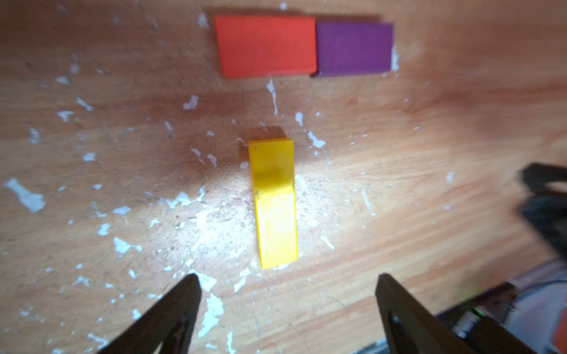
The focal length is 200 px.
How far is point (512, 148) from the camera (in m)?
0.229
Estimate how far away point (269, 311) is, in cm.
17.9
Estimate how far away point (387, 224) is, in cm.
19.7
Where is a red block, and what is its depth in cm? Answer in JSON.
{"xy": [265, 46], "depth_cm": 11.8}
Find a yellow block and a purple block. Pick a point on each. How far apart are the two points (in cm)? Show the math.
Yellow block: pixel (273, 202), depth ≈ 14.1 cm
Purple block: pixel (355, 49), depth ≈ 13.5 cm
Difference across the image ≈ 11.3 cm
Depth difference = 14.1 − 13.5 = 0.6 cm
Total distance = √(difference across the image² + depth difference²) = √(11.3² + 0.6²) = 11.3 cm
